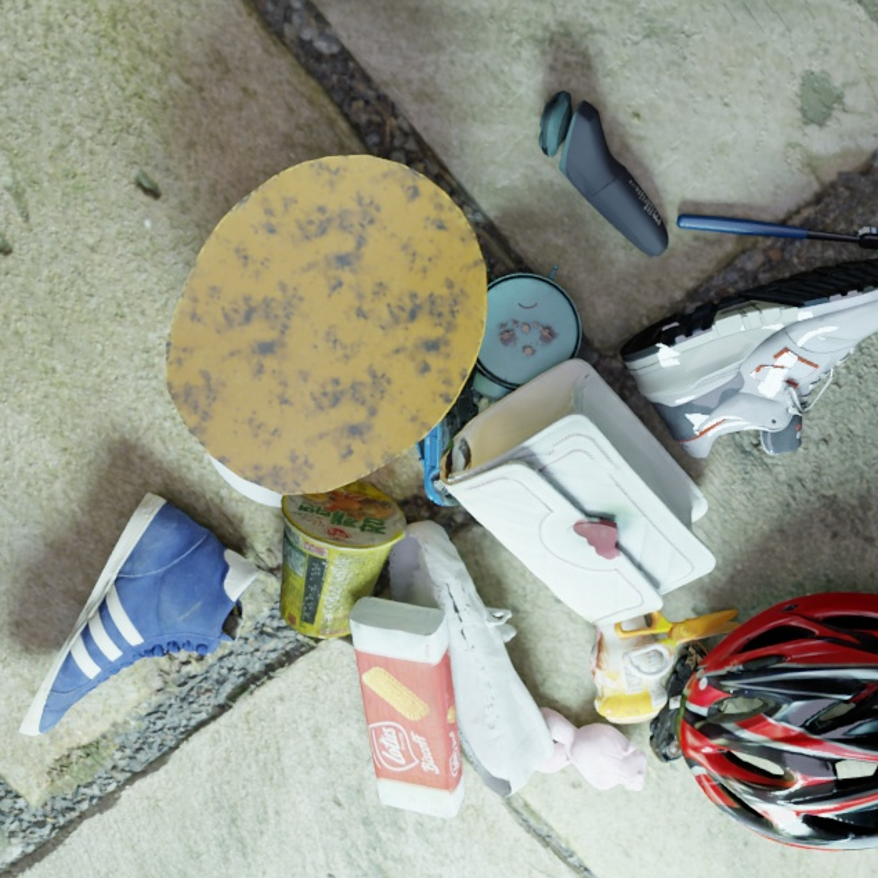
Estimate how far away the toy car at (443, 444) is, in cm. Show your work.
Opposite edges: (473, 370), (441, 506)
True span across the line of sight ~ 11.3 cm
Span in pixels = sqrt((473 - 441)**2 + (506 - 370)**2) = 140 px
Focal length ~ 1270 px
Distance from the camera = focal length * true span / span in pixels = 1270 * 11.3 / 140 = 102.5 cm
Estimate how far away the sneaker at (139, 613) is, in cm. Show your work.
Opposite edges: (160, 496), (31, 735)
True span across the line of sight ~ 22.8 cm
Span in pixels = sqrt((160 - 31)**2 + (735 - 496)**2) = 272 px
Distance from the camera = focal length * true span / span in pixels = 1270 * 22.8 / 272 = 106.5 cm
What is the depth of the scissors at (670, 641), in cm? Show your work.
Opposite edges: (622, 640), (735, 610)
True span across the line of sight ~ 9.9 cm
Span in pixels = sqrt((735 - 622)**2 + (640 - 610)**2) = 117 px
Distance from the camera = focal length * true span / span in pixels = 1270 * 9.9 / 117 = 107.5 cm
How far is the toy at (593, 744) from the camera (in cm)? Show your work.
Opposite edges: (540, 708), (643, 787)
True span across the line of sight ~ 11.5 cm
Span in pixels = sqrt((643 - 540)**2 + (787 - 708)**2) = 130 px
Distance from the camera = focal length * true span / span in pixels = 1270 * 11.5 / 130 = 112.3 cm
